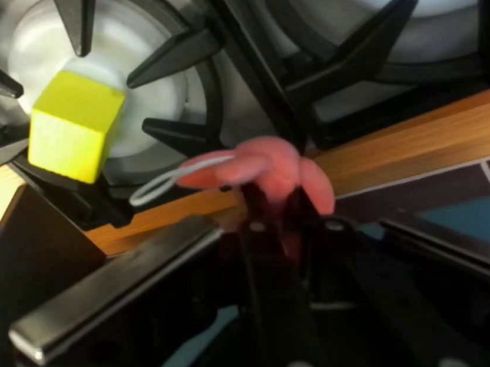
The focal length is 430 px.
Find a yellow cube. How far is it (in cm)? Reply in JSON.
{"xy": [78, 104], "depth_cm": 16.0}
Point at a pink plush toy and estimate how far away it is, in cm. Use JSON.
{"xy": [267, 163], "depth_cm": 15.3}
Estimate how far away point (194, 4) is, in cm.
14.4
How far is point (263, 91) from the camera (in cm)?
16.1
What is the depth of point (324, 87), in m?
0.15
